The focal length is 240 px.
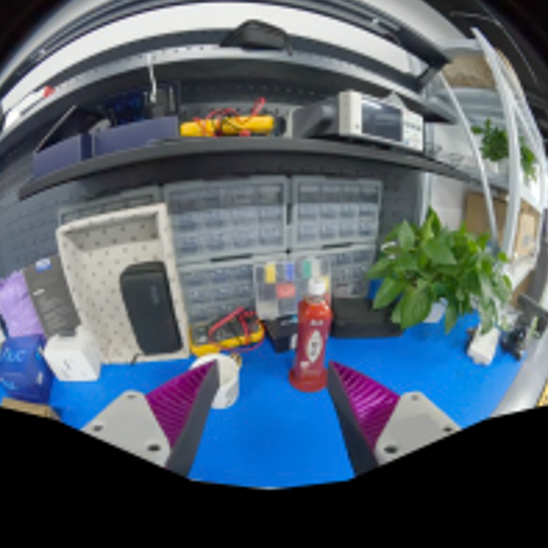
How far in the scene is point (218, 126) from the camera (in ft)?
1.245

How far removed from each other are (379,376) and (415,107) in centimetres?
77.9

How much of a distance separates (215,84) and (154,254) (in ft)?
1.628

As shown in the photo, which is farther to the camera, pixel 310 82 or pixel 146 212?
pixel 310 82

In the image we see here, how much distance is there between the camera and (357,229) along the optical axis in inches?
25.28

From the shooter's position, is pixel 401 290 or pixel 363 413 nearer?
pixel 363 413

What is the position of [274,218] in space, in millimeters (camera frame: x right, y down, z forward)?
(0, -130, 560)

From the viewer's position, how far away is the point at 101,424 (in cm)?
6.1

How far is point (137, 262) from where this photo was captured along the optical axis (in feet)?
1.586

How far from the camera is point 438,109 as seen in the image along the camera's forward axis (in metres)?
0.489

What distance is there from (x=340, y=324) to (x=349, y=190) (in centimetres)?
33.9

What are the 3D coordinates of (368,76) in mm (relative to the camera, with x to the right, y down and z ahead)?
(236, -484, 407)

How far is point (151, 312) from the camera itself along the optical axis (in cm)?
46.4

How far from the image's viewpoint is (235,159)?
2.054 feet

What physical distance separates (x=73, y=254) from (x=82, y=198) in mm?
262

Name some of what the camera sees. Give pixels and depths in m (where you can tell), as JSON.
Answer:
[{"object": "dark shelf", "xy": [210, 148], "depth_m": 0.344}, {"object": "flat blue tabletop", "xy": [271, 438], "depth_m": 0.352}, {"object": "leafy green plant", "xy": [443, 265]}, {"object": "tall slim bottle", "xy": [312, 332], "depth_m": 0.410}, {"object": "pale framed panel", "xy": [121, 279], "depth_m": 0.414}, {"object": "boxy grey appliance", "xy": [379, 118], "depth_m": 0.331}]

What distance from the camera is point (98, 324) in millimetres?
484

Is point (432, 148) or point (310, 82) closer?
point (310, 82)
